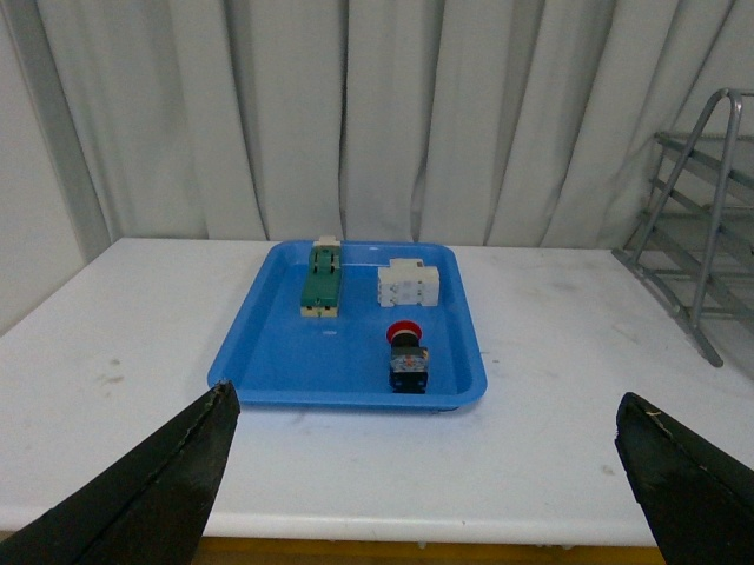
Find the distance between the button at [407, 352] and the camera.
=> 18.3 inches.
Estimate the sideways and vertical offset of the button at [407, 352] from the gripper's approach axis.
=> Right by 0.9 inches / down by 8.6 inches.
